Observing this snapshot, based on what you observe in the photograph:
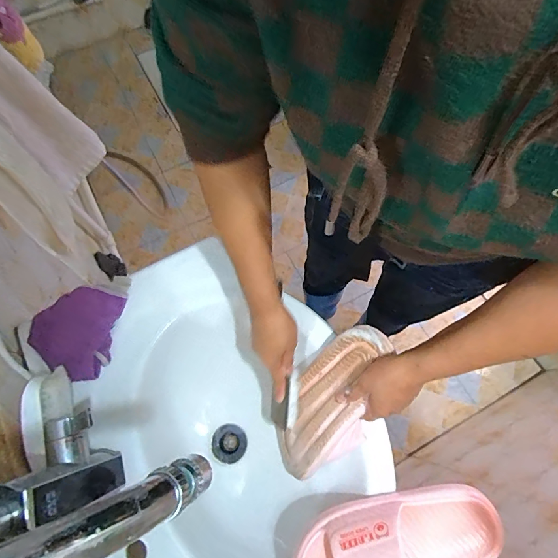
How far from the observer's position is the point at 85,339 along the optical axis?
523 mm

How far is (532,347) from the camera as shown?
34.9 cm

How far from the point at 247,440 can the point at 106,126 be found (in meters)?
1.549

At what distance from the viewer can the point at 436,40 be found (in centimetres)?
14.8

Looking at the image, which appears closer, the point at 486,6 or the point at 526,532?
the point at 486,6

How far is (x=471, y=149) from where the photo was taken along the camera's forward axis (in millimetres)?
193

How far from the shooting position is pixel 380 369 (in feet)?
1.489

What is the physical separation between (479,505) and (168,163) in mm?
1686

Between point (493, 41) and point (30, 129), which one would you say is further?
point (30, 129)

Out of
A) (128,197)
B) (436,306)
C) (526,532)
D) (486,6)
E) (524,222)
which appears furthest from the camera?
(128,197)

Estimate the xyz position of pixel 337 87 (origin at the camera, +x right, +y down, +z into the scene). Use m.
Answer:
(0.036, -0.117, 0.222)

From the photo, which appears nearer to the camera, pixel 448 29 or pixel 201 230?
pixel 448 29

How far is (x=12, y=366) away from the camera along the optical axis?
0.477m

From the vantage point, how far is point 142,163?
65.58 inches

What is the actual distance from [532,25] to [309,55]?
0.371ft

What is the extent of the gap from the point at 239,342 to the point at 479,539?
409 mm

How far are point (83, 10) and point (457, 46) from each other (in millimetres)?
2300

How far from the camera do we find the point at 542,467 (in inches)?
27.05

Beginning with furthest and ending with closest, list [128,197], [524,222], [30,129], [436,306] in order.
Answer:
[128,197], [436,306], [30,129], [524,222]

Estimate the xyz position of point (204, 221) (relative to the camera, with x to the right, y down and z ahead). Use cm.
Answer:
(-32.1, -24.6, 156.3)

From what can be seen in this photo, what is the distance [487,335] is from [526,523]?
1.336 feet

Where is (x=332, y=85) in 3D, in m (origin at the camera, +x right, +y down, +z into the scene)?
(0.033, -0.118, 0.222)

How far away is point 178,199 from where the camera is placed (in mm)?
1571
